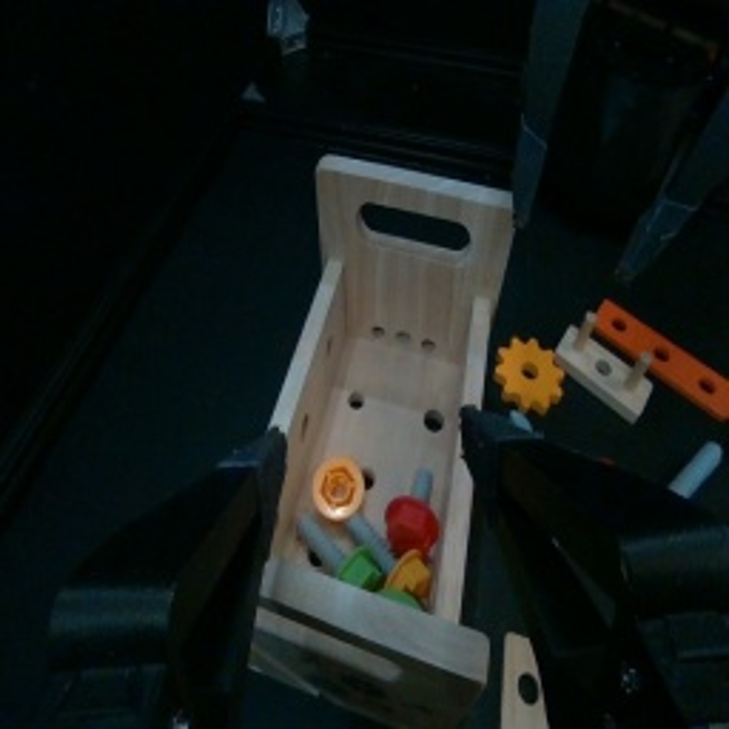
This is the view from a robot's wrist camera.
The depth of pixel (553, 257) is 44.5 centimeters.
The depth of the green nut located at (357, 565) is 26.9 centimeters.
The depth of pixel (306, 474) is 32.7 centimeters.
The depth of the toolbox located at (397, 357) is 37.8 centimeters.
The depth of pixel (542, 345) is 39.5 centimeters.
